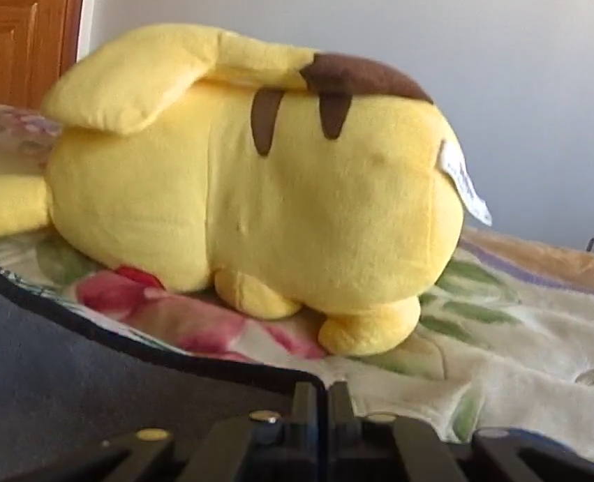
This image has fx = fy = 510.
<question>Can you measure the surface at (377, 250) to the surface at (348, 448)? [cm]</question>
<answer>25.6 centimetres</answer>
<question>The surface at (352, 35) nearer to the lens than the surface at (334, 326)?</question>
<answer>No</answer>
<question>In terms of distance to the camera, which is greater: the surface at (484, 85) or the surface at (377, 250)?</question>
<answer>The surface at (484, 85)</answer>
<question>Please tell me the depth of the surface at (461, 314) as seen from the camera. [cm]</question>
<answer>42.9 centimetres</answer>
